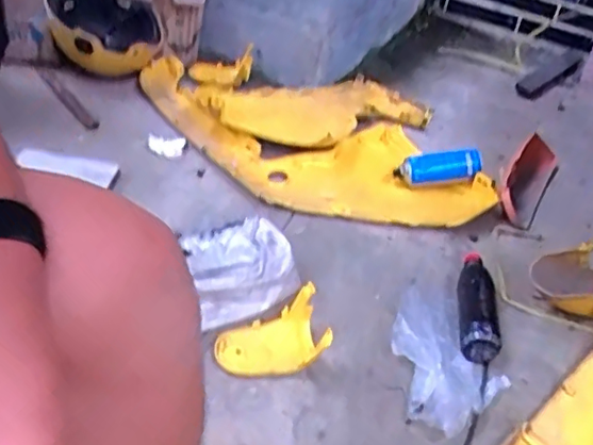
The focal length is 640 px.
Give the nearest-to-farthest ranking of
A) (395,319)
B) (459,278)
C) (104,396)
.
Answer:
(104,396)
(395,319)
(459,278)

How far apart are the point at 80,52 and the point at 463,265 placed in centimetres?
95.8

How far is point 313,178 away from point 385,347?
17.85 inches

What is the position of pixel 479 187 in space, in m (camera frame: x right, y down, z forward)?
(0.378, -0.071, 1.320)

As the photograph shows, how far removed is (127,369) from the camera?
350 millimetres

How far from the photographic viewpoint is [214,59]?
1708 millimetres

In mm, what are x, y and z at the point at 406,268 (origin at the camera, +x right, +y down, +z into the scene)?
(203, 86, 1184)

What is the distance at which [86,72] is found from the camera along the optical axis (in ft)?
4.945

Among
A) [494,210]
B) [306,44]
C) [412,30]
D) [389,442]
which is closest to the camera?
[389,442]

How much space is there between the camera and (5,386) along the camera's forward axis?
228mm

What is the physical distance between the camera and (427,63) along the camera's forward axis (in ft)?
5.732

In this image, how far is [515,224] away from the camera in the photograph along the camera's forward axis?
129.4 cm

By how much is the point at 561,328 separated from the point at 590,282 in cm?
11.1

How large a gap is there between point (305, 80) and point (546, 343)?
78.8 cm

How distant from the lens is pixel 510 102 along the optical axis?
1690 mm

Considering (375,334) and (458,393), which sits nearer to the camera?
(458,393)

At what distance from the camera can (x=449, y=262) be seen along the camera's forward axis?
1.189m

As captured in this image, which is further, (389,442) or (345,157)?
(345,157)

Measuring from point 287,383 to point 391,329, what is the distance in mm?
200

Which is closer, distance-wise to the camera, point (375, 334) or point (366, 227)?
point (375, 334)

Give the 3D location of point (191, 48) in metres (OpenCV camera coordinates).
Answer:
(-0.261, -0.431, 1.587)

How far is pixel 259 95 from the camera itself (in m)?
1.530

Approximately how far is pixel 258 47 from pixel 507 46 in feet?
2.549
